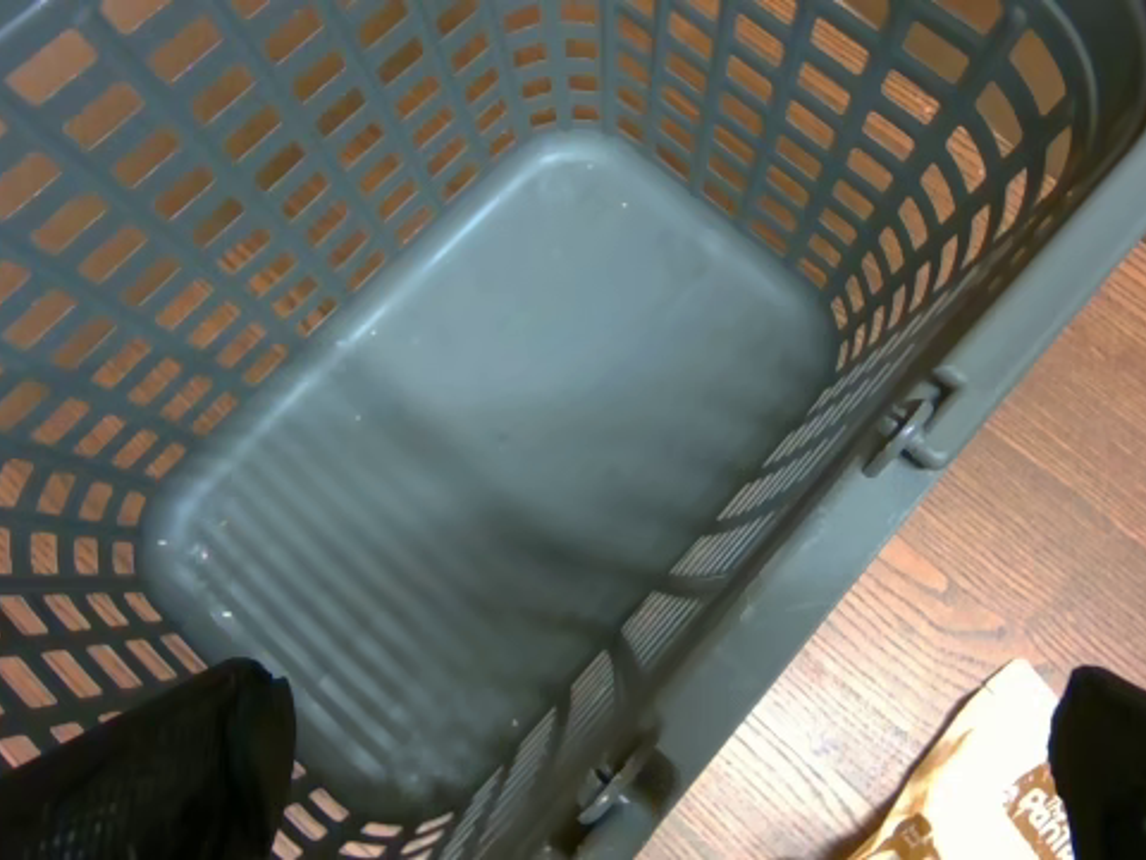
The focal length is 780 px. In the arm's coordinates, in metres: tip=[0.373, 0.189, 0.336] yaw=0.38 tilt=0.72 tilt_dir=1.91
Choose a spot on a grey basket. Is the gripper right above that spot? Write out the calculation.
Grey basket: pixel (1082, 263)
Going straight down, the gripper lands at: (642, 687)
Error right in the image ≈ 0.087 m
Error up in the image ≈ 0.080 m
Image right, in the arm's axes = (cos(yaw), sin(yaw)) = (cos(0.38), sin(0.38)) = (0.929, 0.371)
Image up, in the arm's axes = (-sin(yaw), cos(yaw)) = (-0.371, 0.929)
Move = error right × image right + error up × image up = 0.087 × (0.929, 0.371) + 0.080 × (-0.371, 0.929) = (0.051, 0.107) m
New position = tip + move = (0.373, 0.189) + (0.051, 0.107) = (0.424, 0.296) m
Distance to move = √(0.051² + 0.107²) = 0.119 m
Lined up (within 0.02 m)? 0.119 ≥ 0.02, so no
